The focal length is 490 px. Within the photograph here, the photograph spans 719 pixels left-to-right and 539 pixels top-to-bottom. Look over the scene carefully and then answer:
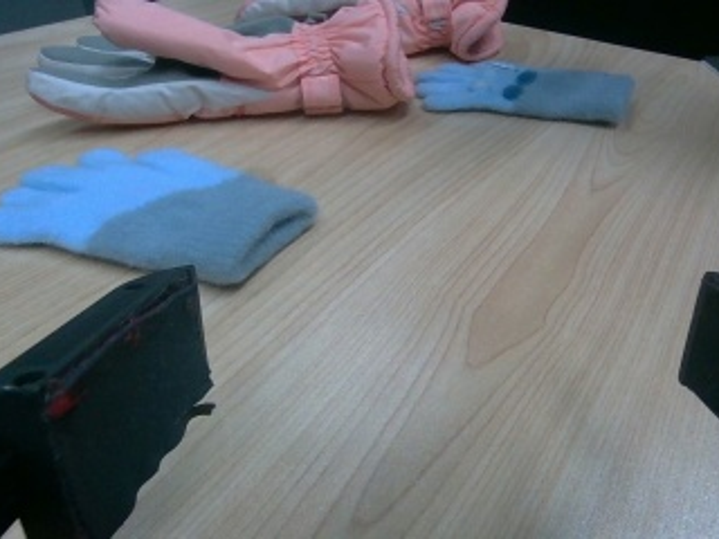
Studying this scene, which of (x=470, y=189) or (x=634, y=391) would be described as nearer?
(x=634, y=391)

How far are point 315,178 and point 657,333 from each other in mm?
162

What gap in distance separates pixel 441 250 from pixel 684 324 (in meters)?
0.092

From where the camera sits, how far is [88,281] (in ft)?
0.622

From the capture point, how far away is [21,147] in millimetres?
272

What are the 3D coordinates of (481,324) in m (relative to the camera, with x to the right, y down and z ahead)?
(0.043, 0.019, 0.166)

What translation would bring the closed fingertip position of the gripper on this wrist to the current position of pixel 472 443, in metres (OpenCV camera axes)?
(0.013, 0.041, 0.021)

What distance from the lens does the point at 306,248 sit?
200mm

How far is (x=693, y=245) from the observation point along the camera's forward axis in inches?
7.67

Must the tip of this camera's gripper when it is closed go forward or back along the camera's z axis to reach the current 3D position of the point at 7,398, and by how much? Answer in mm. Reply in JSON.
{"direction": "back", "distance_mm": 57}

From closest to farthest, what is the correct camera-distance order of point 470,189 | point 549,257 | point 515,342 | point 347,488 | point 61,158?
1. point 347,488
2. point 515,342
3. point 549,257
4. point 470,189
5. point 61,158

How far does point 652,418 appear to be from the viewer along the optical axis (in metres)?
0.136

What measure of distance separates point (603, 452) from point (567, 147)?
184 millimetres

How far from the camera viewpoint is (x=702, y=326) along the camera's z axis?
80 mm

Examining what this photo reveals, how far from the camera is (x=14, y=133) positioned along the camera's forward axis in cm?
28.5

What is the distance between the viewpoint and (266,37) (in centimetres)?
28.5

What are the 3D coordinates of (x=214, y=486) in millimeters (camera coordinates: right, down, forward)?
(-37, 56, 128)

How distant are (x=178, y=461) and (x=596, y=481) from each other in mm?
111

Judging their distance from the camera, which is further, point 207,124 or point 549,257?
point 207,124

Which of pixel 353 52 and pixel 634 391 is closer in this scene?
pixel 634 391

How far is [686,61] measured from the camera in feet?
1.193

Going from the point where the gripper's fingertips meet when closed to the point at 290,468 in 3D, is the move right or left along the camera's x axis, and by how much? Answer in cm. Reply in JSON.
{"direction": "left", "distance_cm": 3.7}

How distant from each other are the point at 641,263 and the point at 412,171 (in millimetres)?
114

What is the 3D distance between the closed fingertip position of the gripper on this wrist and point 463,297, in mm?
67

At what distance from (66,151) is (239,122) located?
0.090 m

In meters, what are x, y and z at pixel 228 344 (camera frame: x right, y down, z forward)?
(-0.043, 0.025, 0.164)

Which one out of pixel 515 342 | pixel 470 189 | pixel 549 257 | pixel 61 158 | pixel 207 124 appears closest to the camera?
pixel 515 342
